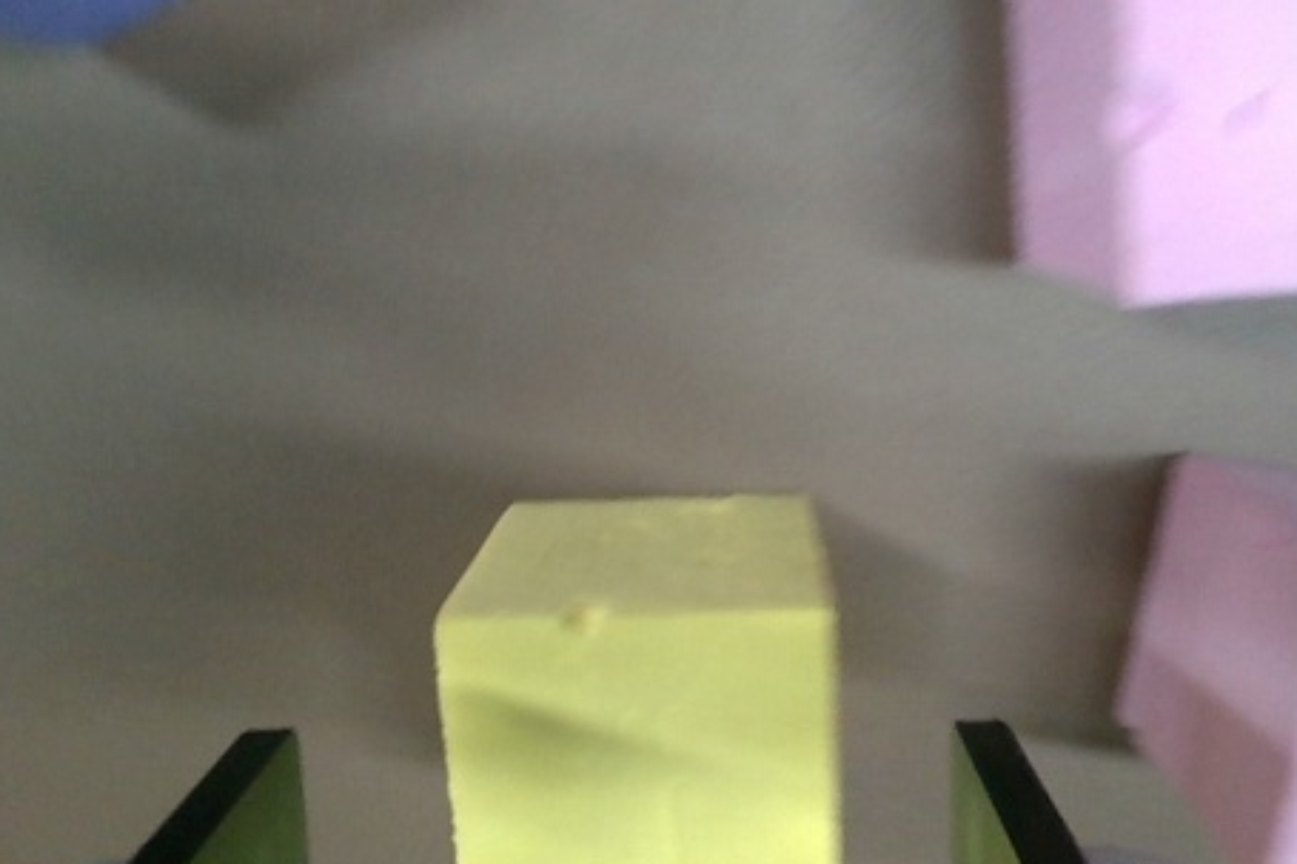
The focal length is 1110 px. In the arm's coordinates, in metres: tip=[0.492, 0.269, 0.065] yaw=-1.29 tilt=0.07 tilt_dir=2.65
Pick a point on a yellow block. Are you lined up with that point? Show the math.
Yellow block: pixel (639, 717)
Going straight down, the gripper lands at: (636, 704)
Gap right in the image ≈ 0.000 m
Gap up in the image ≈ -0.002 m
Image right, in the arm's axes = (cos(yaw), sin(yaw)) = (cos(-1.29), sin(-1.29)) = (0.277, -0.961)
Image up, in the arm's axes = (-sin(yaw), cos(yaw)) = (0.961, 0.277)
Move = gap right · image right + gap up · image up = 0.000 · (0.277, -0.961) + (-0.002) · (0.961, 0.277) = (-0.002, -0.001) m
New position = tip + move = (0.492, 0.269) + (-0.002, -0.001) = (0.490, 0.268) m
Distance to move = √((-0.002)² + (-0.001)²) = 0.002 m
Lined up (within 0.02 m)? 0.002 < 0.02, so yes
